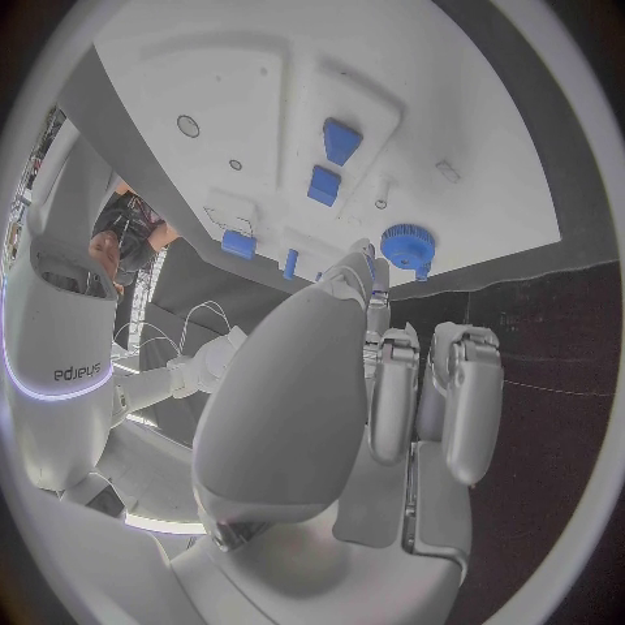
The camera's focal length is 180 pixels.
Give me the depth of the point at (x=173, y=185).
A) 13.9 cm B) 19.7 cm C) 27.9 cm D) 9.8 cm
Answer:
B)
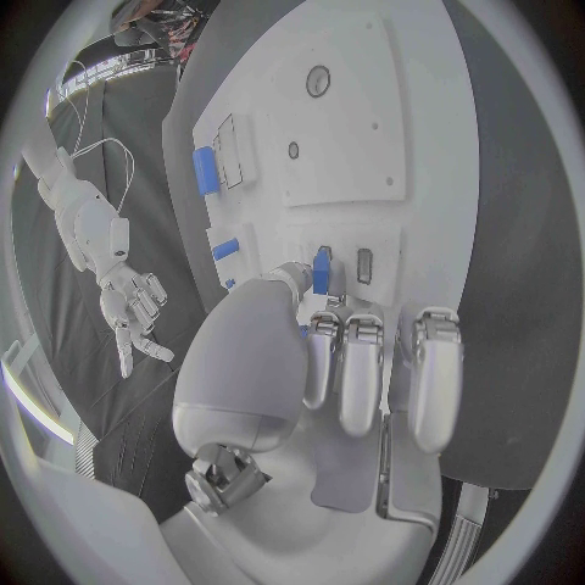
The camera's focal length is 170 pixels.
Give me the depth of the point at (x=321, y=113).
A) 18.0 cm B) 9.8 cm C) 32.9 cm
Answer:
B)
